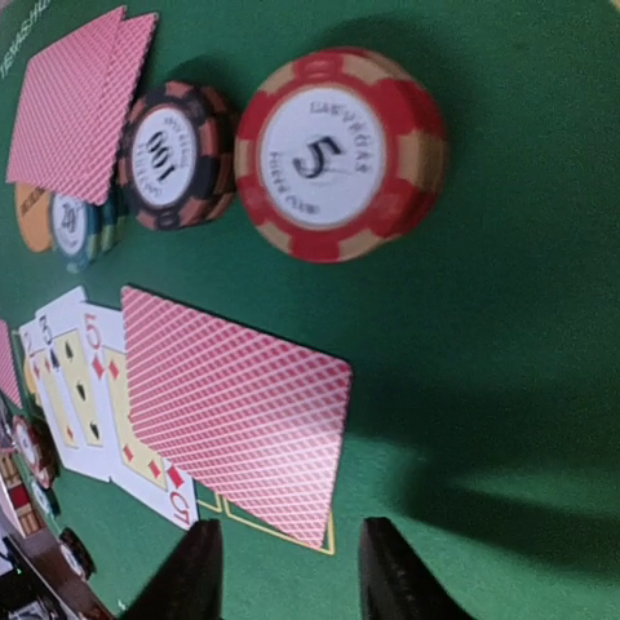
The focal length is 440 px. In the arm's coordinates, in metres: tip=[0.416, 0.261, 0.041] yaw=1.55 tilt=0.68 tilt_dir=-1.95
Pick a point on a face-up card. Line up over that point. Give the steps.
Face-up card: pixel (141, 472)
Where the gripper would land: (338, 499)
Gap right in the image ≈ -0.094 m
Gap up in the image ≈ -0.027 m, ignoring height (the point only appears above the landing spot because of the viewpoint)
Image right, in the arm's axes = (cos(yaw), sin(yaw)) = (cos(1.55), sin(1.55)) = (0.021, 1.000)
Image up, in the arm's axes = (-sin(yaw), cos(yaw)) = (-1.000, 0.021)
Move = gap right × image right + gap up × image up = -0.094 × (0.021, 1.000) + (-0.027) × (-1.000, 0.021) = (0.025, -0.095) m
New position = tip + move = (0.416, 0.261) + (0.025, -0.095) = (0.441, 0.166) m
Distance to move = √(0.025² + (-0.095)²) = 0.098 m
Lined up to begin with (within 0.02 m)? 0.098 ≥ 0.02, so no
